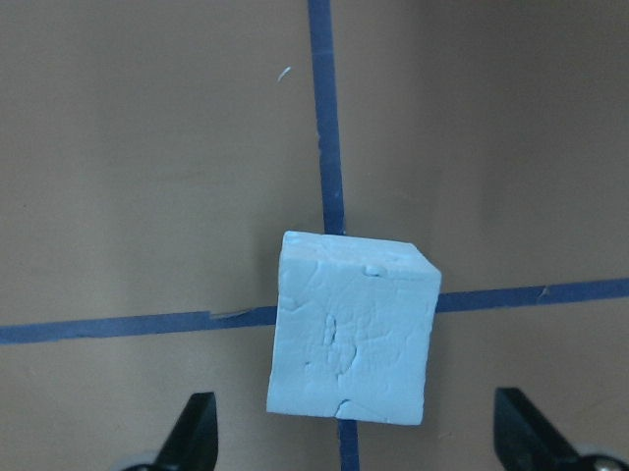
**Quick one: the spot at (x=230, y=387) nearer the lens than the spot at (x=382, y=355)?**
No

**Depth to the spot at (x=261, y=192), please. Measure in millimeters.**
216 millimeters

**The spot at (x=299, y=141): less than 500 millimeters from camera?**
Yes

